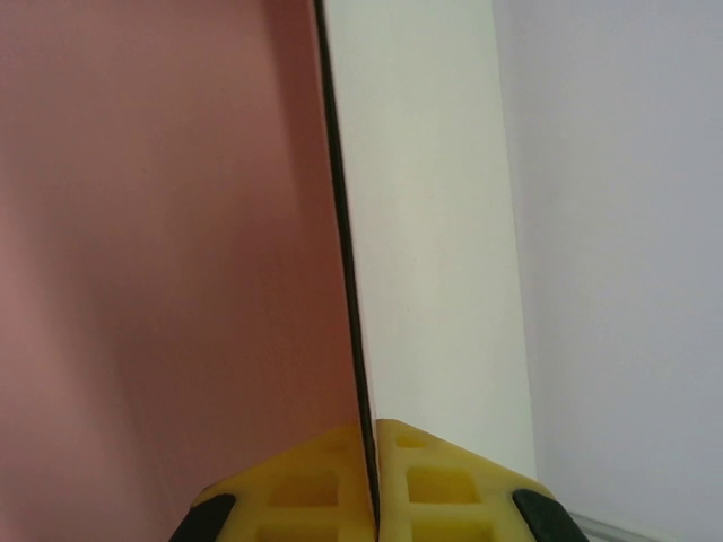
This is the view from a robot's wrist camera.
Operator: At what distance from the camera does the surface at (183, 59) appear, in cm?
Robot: 14.6 cm
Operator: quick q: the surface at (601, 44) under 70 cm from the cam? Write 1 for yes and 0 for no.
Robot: 1
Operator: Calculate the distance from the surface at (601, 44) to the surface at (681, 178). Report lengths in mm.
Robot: 127 mm
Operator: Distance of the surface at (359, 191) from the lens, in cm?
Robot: 22.6 cm
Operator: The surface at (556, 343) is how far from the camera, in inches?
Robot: 18.5 in
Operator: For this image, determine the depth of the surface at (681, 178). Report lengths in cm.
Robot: 35.5 cm
